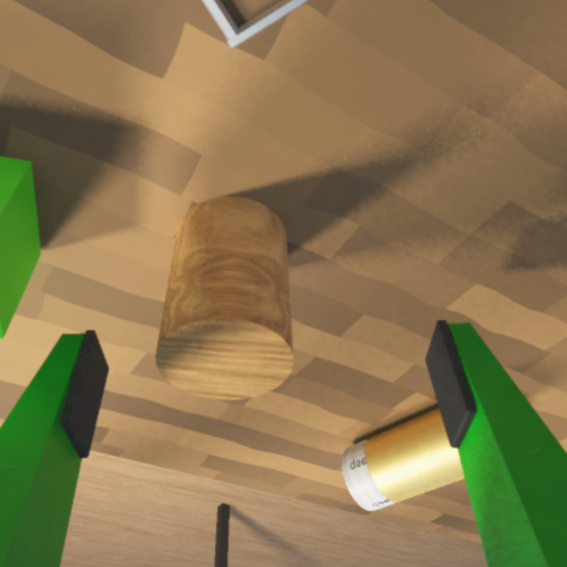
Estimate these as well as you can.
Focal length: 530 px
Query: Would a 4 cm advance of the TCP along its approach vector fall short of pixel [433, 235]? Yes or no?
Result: No
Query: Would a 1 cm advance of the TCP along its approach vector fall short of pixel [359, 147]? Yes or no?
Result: Yes
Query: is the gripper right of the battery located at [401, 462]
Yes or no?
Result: No
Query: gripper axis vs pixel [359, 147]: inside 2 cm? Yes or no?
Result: No
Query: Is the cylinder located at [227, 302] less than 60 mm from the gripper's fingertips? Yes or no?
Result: Yes
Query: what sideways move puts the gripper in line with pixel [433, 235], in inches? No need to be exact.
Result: My estimate is 2 in to the right.
